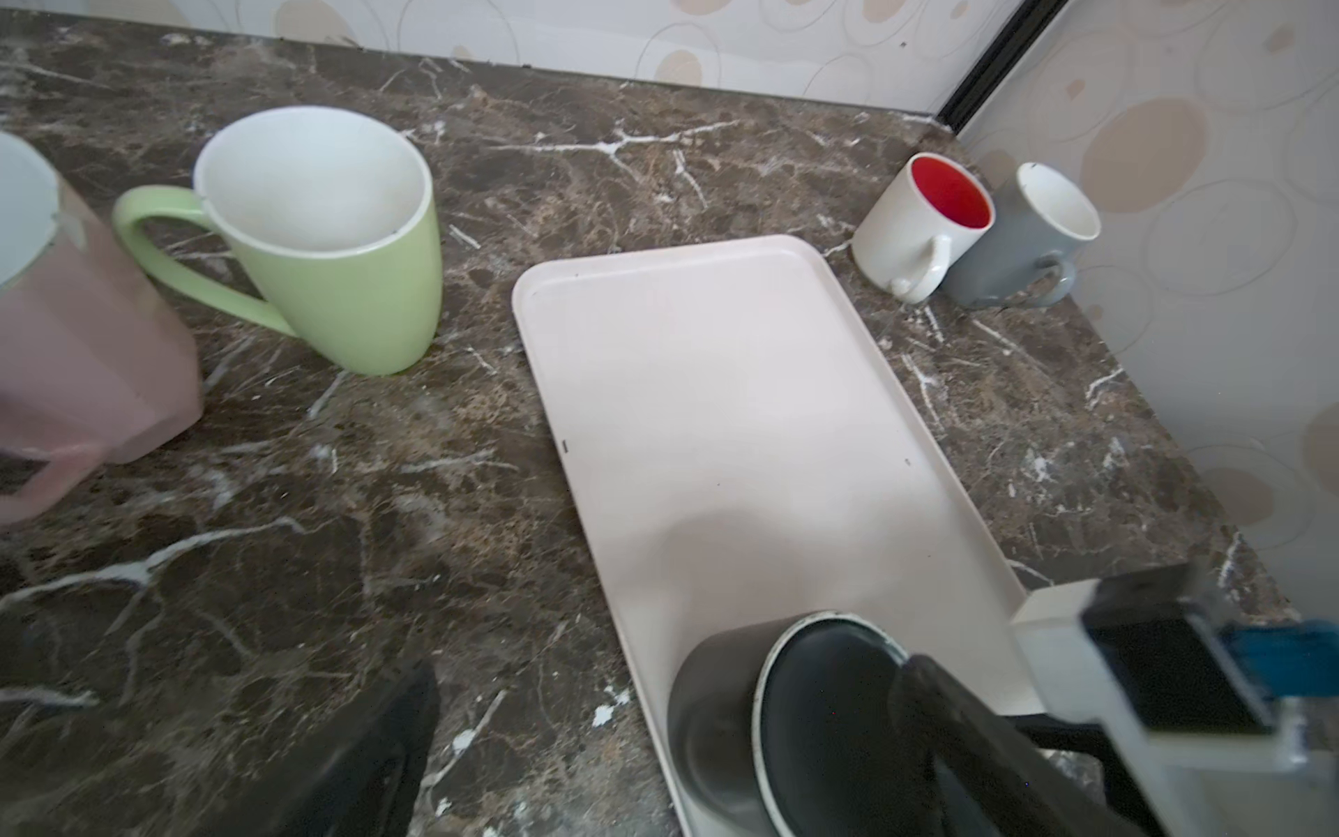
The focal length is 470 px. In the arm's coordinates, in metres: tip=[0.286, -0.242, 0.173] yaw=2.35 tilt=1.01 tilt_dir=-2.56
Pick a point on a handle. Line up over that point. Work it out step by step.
Handle: pixel (909, 291)
Going straight down, the gripper lands at: (562, 699)
Gap right in the image ≈ 0.252 m
Gap up in the image ≈ 0.274 m
Image right, in the arm's axes = (cos(yaw), sin(yaw)) = (cos(2.35), sin(2.35)) = (-0.703, 0.711)
Image up, in the arm's axes = (-sin(yaw), cos(yaw)) = (-0.711, -0.703)
Move = gap right · image right + gap up · image up = 0.252 · (-0.703, 0.711) + 0.274 · (-0.711, -0.703) = (-0.372, -0.013) m
Goal = tip + move = (0.286, -0.242) + (-0.372, -0.013) = (-0.086, -0.255) m
Length of the move = √((-0.372)² + (-0.013)²) = 0.372 m
Lined up to begin with (within 0.02 m)? 0.372 ≥ 0.02, so no
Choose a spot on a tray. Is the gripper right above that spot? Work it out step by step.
Tray: pixel (769, 492)
Going straight down, the gripper lands at: (562, 699)
Gap right in the image ≈ 0.123 m
Gap up in the image ≈ 0.110 m
Image right, in the arm's axes = (cos(yaw), sin(yaw)) = (cos(2.35), sin(2.35)) = (-0.703, 0.711)
Image up, in the arm's axes = (-sin(yaw), cos(yaw)) = (-0.711, -0.703)
Move = gap right · image right + gap up · image up = 0.123 · (-0.703, 0.711) + 0.110 · (-0.711, -0.703) = (-0.165, 0.010) m
Goal = tip + move = (0.286, -0.242) + (-0.165, 0.010) = (0.121, -0.232) m
Length of the move = √((-0.165)² + 0.010²) = 0.165 m
Lined up (within 0.02 m)? 0.165 ≥ 0.02, so no
